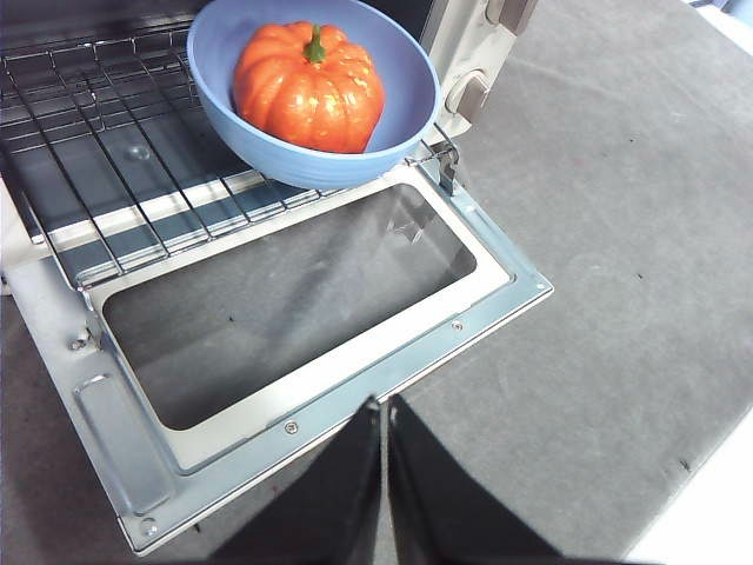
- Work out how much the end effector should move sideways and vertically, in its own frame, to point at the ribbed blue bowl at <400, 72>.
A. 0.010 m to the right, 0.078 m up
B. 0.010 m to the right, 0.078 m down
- A
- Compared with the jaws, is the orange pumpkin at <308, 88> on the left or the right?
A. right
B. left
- B
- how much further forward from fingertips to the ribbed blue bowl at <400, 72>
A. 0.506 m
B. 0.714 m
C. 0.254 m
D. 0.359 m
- C
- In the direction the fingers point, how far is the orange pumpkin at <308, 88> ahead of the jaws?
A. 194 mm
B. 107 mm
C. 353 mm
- A
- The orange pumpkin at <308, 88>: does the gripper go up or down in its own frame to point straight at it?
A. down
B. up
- B
